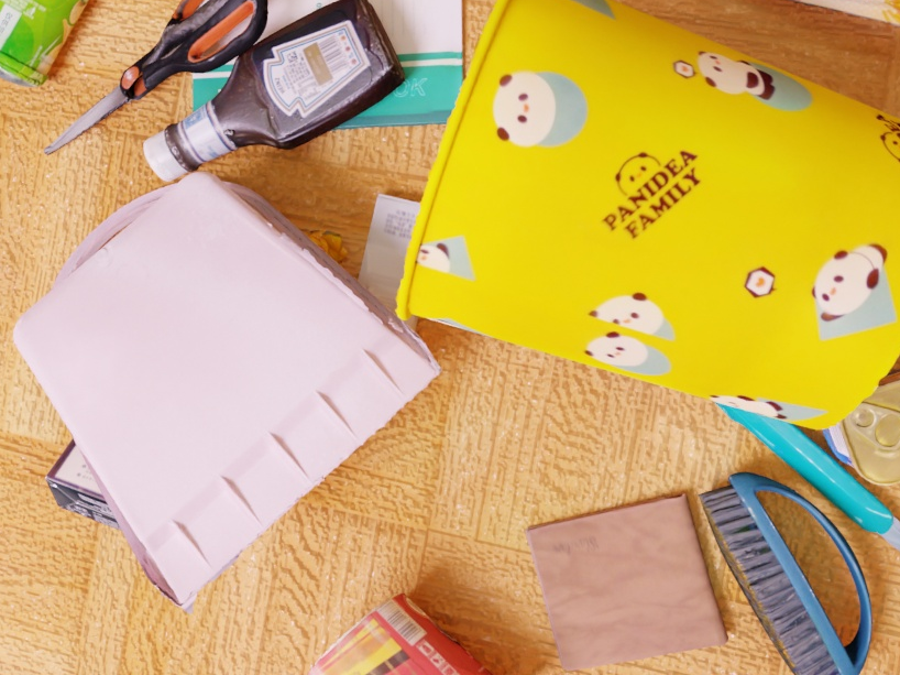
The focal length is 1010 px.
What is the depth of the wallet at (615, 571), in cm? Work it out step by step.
Edges: (543, 602), (706, 566)
True span ≈ 11.4 cm
Span in pixels = √((706 - 543)² + (602 - 566)²) = 167 px
Depth = focal length × true span / span in pixels = 1010 × 11.4 / 167 = 68.9 cm
